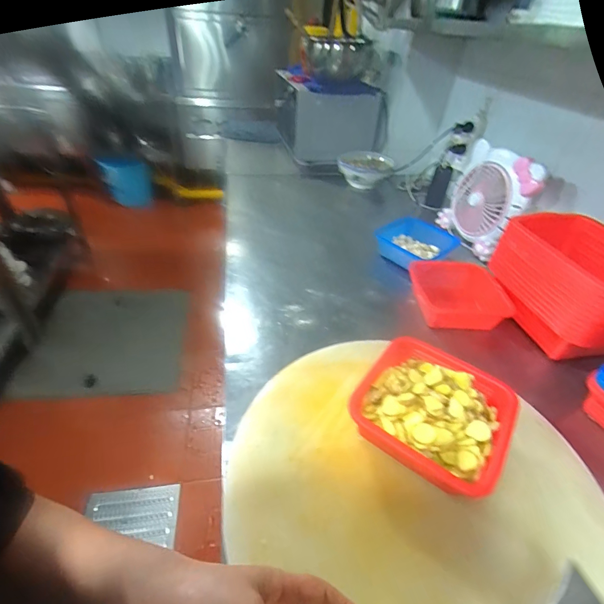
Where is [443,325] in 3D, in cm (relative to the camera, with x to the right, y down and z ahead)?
(29.5, 5.0, 71.7)

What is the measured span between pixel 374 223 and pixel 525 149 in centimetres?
51.3

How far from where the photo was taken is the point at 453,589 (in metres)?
0.343

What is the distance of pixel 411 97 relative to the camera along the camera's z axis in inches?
53.35

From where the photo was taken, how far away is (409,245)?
940mm

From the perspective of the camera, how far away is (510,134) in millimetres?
1071

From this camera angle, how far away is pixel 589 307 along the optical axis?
23.32 inches

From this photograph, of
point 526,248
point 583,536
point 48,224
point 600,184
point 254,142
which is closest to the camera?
point 583,536

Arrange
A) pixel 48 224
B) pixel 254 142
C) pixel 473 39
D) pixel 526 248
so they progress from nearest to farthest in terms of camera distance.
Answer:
1. pixel 526 248
2. pixel 473 39
3. pixel 254 142
4. pixel 48 224

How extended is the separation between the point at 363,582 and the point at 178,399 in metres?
1.376

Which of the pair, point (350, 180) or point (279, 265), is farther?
point (350, 180)

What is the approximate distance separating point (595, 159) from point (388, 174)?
0.618 m

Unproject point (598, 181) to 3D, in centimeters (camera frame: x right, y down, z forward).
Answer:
(92.6, -37.7, 107.7)

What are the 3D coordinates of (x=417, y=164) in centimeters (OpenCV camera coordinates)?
(44.4, -52.7, 132.4)

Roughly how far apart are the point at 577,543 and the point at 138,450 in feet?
4.536

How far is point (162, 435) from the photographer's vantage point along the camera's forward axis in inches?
54.80

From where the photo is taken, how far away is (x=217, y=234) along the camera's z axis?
258.0 centimetres

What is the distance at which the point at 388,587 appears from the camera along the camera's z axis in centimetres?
34.2

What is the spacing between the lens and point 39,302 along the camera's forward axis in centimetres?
170.0

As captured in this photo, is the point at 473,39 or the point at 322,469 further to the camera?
the point at 473,39

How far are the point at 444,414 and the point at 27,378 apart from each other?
1.847 m

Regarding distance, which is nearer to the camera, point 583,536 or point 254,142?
point 583,536

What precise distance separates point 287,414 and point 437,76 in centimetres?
138.6
